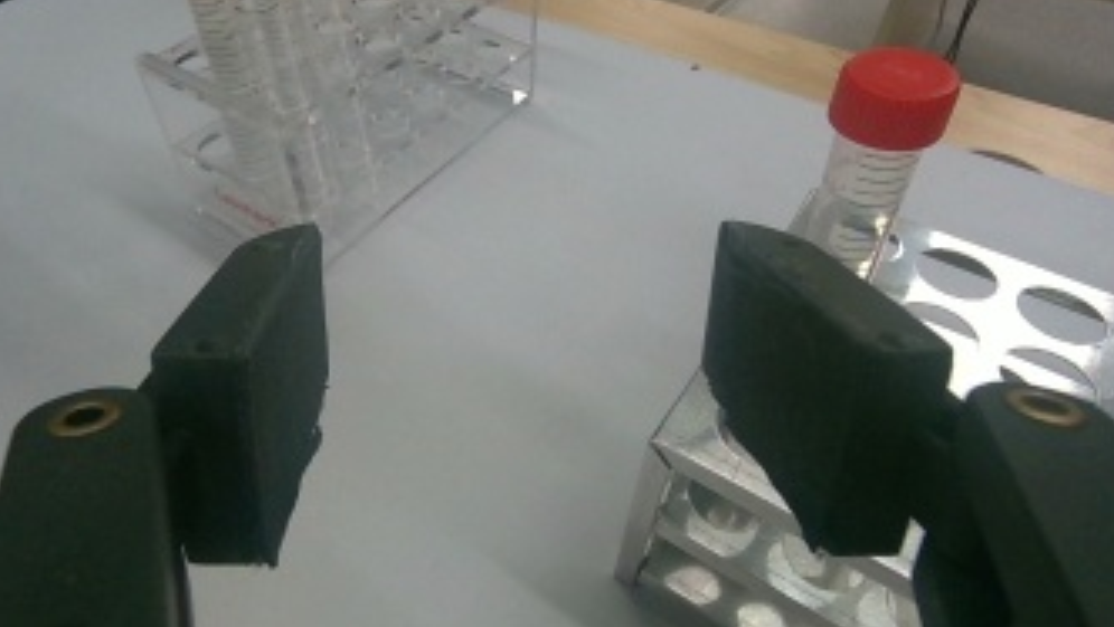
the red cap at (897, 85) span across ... 2 centimetres
